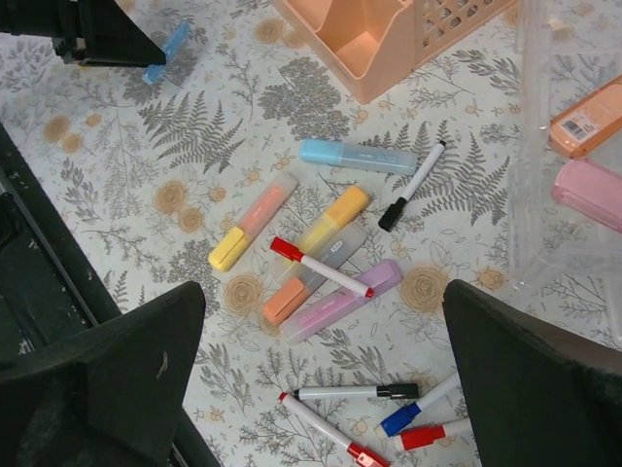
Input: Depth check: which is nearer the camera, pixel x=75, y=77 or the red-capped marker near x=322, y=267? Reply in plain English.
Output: That's the red-capped marker near x=322, y=267.
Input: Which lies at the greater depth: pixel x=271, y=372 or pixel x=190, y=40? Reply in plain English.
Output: Pixel x=190, y=40.
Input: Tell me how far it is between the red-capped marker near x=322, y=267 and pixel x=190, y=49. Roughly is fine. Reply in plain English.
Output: About 35 cm.
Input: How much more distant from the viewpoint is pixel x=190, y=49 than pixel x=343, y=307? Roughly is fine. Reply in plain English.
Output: 17 cm farther.
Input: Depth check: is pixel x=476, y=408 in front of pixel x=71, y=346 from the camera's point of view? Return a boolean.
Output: false
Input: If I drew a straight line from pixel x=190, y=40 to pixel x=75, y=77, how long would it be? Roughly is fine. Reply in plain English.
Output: 17 cm or so.
